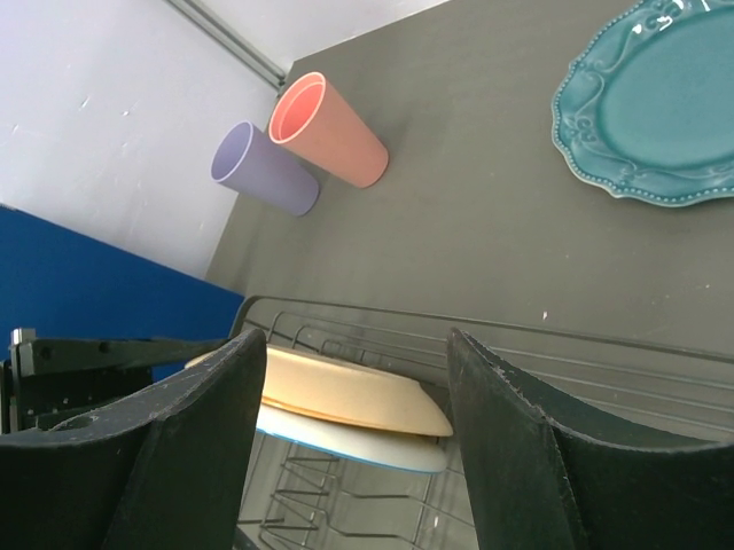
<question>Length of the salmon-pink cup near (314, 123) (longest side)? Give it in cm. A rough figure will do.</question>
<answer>14 cm</answer>
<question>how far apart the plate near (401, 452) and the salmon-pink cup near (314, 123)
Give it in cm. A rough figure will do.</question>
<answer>33 cm</answer>
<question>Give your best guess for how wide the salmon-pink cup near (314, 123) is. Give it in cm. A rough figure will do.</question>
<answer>8 cm</answer>
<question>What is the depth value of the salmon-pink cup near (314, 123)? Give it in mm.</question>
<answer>457 mm</answer>
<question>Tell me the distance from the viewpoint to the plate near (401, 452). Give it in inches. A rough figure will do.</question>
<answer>11 in</answer>
